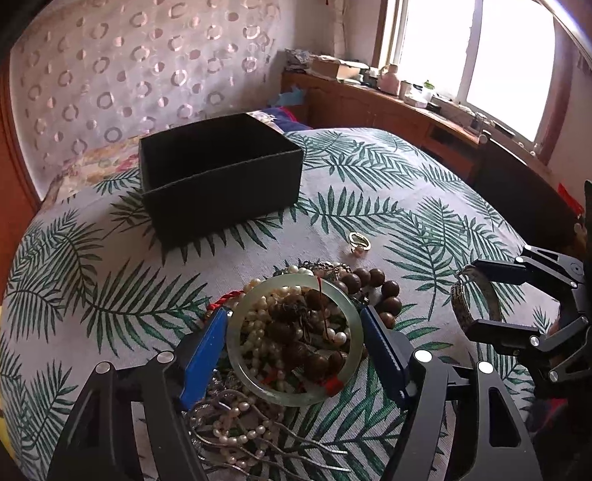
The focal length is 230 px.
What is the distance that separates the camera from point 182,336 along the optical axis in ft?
0.405

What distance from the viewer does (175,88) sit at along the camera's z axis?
1419 mm

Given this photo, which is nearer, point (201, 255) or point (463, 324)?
point (463, 324)

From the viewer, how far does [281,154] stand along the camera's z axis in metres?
0.168

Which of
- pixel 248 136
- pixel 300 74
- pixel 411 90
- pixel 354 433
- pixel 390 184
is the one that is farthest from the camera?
pixel 300 74

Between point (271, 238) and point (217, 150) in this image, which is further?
point (217, 150)

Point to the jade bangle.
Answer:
[242,366]

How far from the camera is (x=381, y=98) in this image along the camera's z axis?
1.196m

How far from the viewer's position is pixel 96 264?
14.8 centimetres

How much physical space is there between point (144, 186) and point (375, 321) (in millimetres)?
164

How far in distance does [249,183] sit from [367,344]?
5.31 inches

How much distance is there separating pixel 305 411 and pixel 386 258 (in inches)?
5.24

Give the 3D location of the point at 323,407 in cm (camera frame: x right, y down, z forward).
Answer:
(1.5, 9.1, 10.3)

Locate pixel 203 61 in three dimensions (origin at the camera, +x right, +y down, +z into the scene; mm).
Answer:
(-750, -1480, 1377)

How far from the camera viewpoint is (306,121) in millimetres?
1783

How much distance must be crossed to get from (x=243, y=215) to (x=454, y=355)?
200 mm

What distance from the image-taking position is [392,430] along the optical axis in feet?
0.304

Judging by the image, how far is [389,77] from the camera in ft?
4.103
